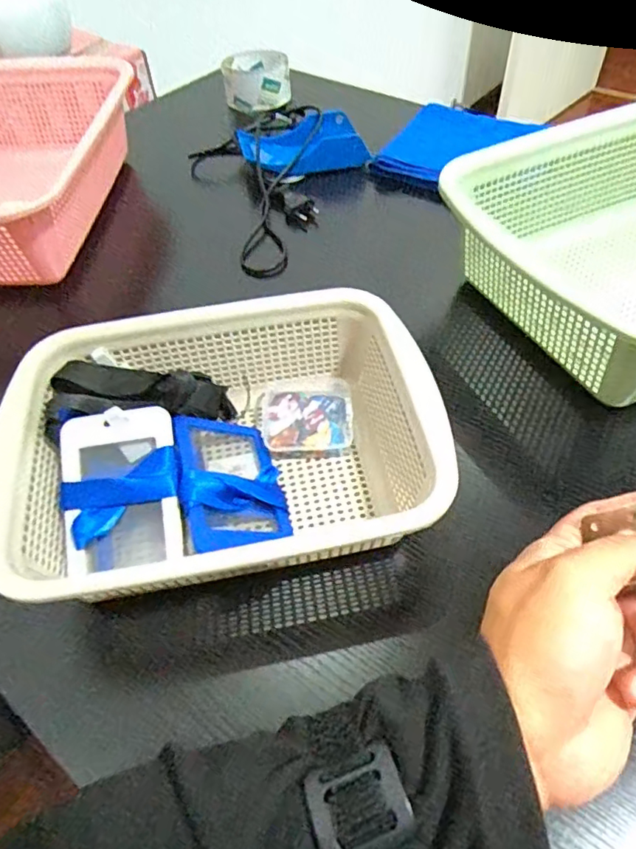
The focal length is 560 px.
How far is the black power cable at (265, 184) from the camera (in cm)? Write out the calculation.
Endpoints: (266, 116), (266, 280)
Physical size: about 19.0 cm
Size in pixels = 280 - 116 = 164 px
Distance = focal length * physical size / size in pixels = 560 * 19.0 / 164 = 64.9 cm
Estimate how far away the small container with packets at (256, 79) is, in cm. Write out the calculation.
Endpoints: (223, 81), (290, 81)
Physical size: about 9.5 cm
Size in pixels = 290 - 223 = 67 px
Distance = focal length * physical size / size in pixels = 560 * 9.5 / 67 = 79.4 cm
